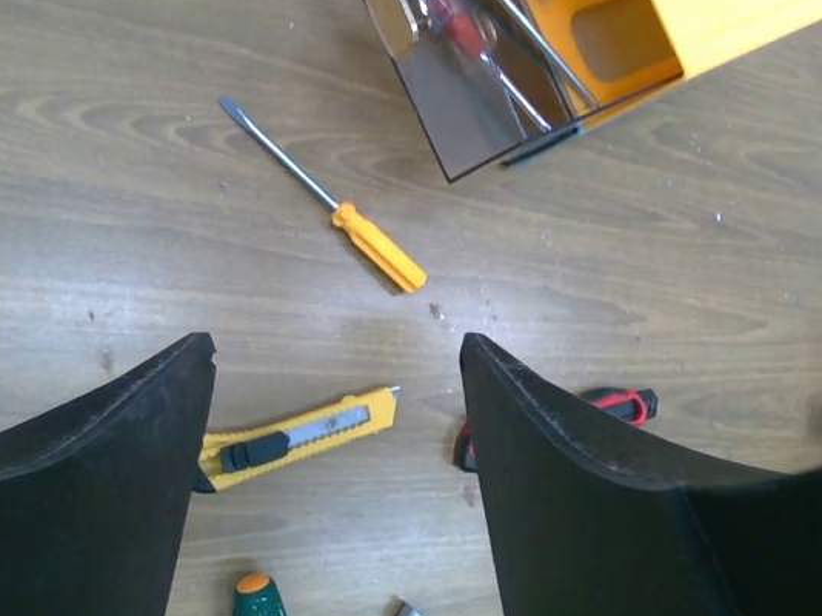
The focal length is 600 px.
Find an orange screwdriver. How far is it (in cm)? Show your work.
Location: (364, 233)
Edges: (219, 99), (419, 286)
Span in the image = sqrt((419 - 219)^2 + (286 - 99)^2) = 274 px
Real span ≈ 16.0 cm
Depth = focal length * real span / span in the image = 600 * 16.0 / 274 = 35.0 cm
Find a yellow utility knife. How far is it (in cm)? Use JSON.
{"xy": [234, 456], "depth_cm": 31.0}
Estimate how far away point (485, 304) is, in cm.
39.6
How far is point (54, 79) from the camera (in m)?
0.319
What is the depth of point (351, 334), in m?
0.358
